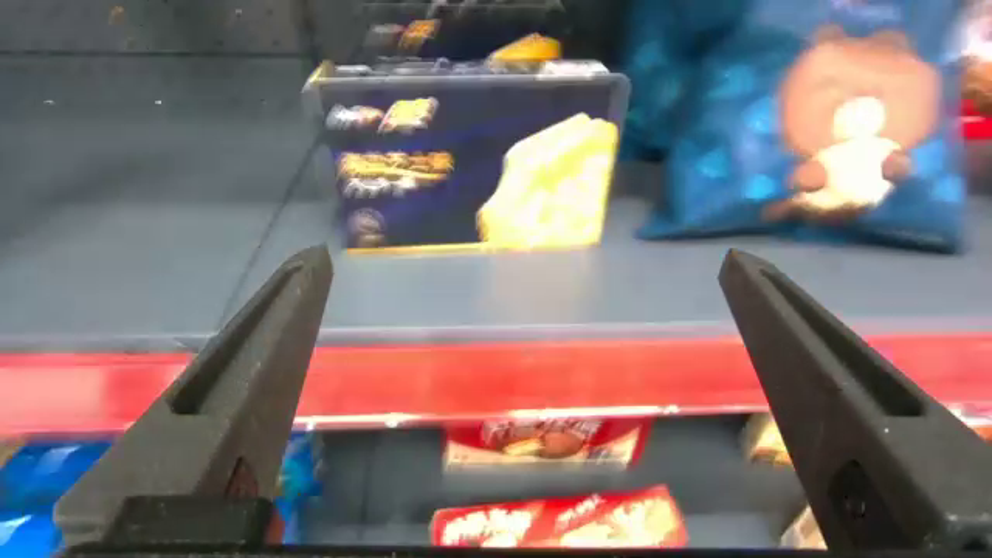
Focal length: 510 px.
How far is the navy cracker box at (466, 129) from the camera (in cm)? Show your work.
Real size: about 10.5 cm
Opposite edges: (466, 63), (468, 246)
Size in the image = sqrt((468 - 466)^2 + (246 - 63)^2) = 183 px
Distance = focal length * real size / size in the image = 510 * 10.5 / 183 = 29.3 cm
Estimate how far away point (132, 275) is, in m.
0.294
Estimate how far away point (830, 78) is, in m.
0.270
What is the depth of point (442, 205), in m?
0.295
